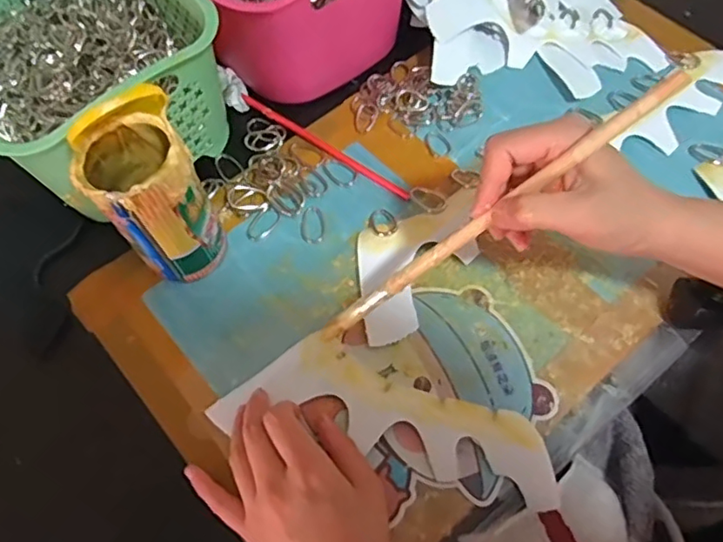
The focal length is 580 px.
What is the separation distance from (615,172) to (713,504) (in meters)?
0.335

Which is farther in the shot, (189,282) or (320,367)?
(189,282)

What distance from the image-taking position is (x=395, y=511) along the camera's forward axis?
0.371 meters

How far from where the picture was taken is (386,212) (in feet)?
1.553

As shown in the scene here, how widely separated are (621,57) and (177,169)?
419 millimetres

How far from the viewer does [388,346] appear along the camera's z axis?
423 mm

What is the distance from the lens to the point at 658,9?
0.568 meters

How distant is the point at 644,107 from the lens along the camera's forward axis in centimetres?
29.2

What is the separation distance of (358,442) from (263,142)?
0.274 metres

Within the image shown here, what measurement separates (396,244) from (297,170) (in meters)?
0.120

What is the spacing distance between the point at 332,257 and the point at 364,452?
152mm

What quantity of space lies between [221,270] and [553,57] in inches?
14.05

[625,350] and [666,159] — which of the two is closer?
[625,350]

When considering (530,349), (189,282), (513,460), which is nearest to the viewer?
(513,460)

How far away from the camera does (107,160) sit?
0.404 meters

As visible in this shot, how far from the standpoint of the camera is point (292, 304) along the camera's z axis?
0.446 m

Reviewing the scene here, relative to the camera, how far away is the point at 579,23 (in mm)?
547

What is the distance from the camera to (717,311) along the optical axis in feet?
1.251

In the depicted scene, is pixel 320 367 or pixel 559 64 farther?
pixel 559 64

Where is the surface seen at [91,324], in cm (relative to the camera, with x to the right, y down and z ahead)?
(-20.6, 4.1, 44.9)

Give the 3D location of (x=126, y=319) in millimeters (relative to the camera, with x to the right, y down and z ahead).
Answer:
(-179, 37, 449)

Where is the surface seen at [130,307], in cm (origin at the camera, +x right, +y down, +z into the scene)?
(-17.7, 2.8, 45.2)

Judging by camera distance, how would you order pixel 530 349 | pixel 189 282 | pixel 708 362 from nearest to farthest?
pixel 530 349
pixel 189 282
pixel 708 362
